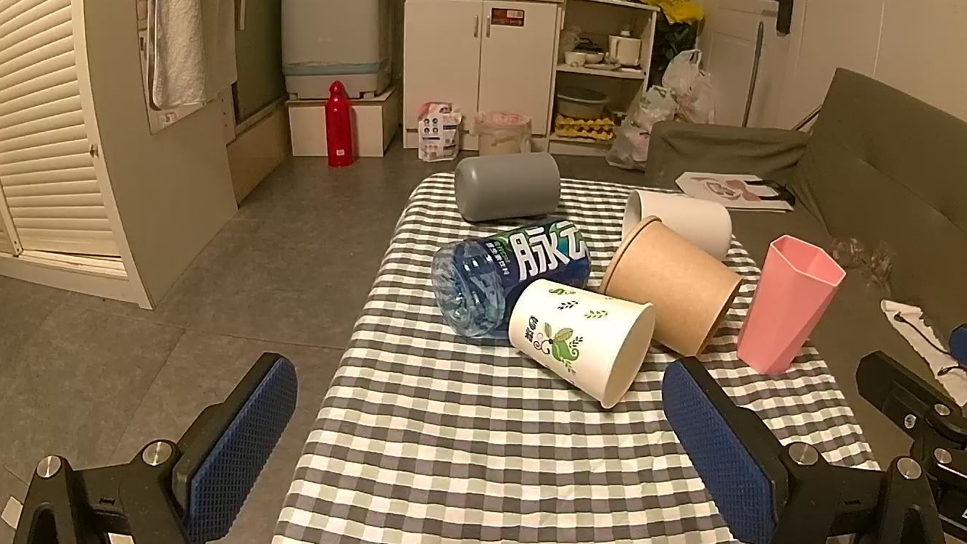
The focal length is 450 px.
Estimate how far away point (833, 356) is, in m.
0.562
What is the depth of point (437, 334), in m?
0.328
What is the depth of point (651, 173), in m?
1.250
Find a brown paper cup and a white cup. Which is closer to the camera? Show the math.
Brown paper cup: at (657, 267), depth ≈ 29.8 cm
White cup: at (593, 339), depth ≈ 25.1 cm
Compare the depths: 25.1 < 29.8
Closer to the camera: white cup
